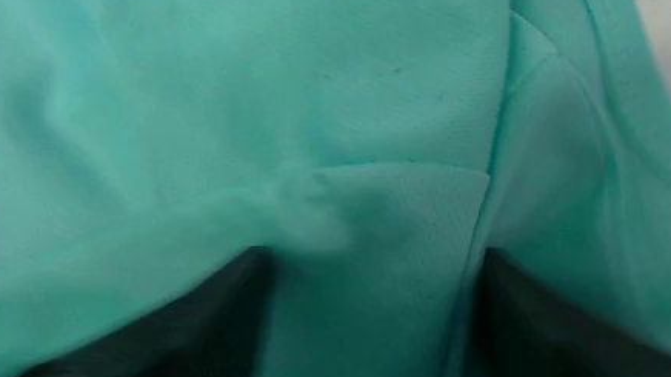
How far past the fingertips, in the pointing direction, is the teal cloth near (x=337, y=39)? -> 1.6 inches.
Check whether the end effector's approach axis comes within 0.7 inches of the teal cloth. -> No.
